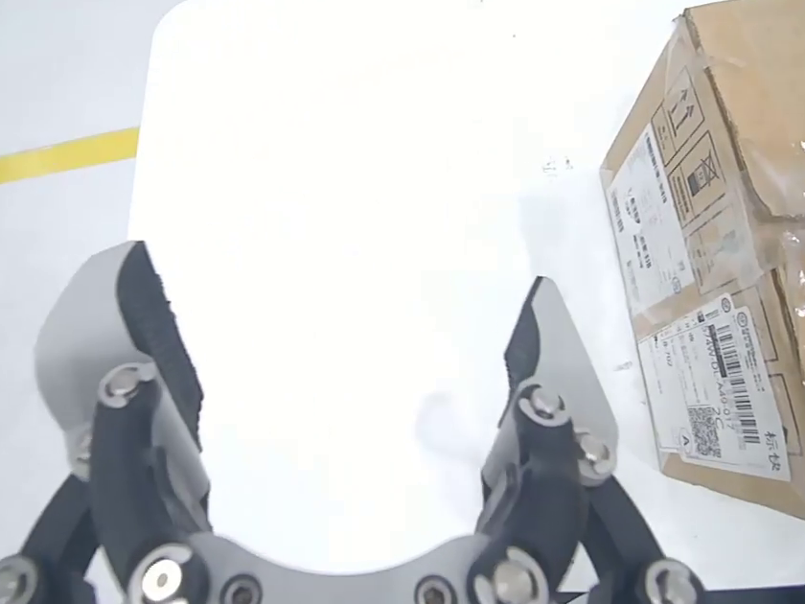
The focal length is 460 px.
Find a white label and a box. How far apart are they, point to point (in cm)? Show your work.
White label: at (706, 377), depth ≈ 24.1 cm
Box: at (787, 174), depth ≈ 18.9 cm
Gap across the image ≈ 10.0 cm
Depth gap = 24.1 - 18.9 = 5.2 cm
Total distance = sqrt(gap across the image^2 + depth gap^2) = sqrt(10.0^2 + 5.2^2) = 11.3 cm
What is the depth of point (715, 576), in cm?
28.1
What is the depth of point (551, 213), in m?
0.37
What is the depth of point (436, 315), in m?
0.37
